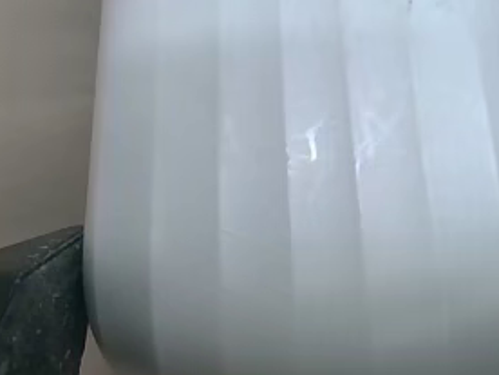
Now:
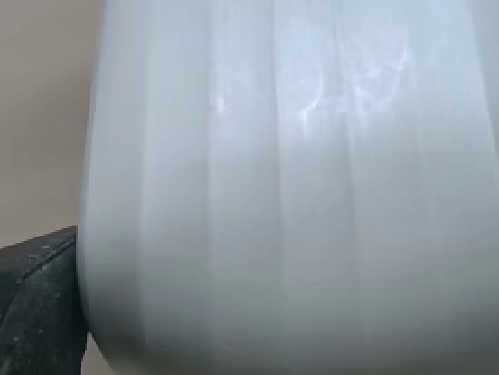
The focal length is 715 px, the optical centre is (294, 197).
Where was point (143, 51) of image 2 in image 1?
moved
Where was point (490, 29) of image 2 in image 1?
moved
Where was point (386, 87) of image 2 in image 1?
moved
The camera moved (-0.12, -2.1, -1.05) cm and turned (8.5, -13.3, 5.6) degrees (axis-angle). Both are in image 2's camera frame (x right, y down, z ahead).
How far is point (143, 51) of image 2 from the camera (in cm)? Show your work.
Same point in image 1: it moved, so can't triangulate
Depth by eye: about 8.9 cm
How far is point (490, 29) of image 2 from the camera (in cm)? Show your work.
Same point in image 1: it moved, so can't triangulate
Depth by eye: about 8.7 cm
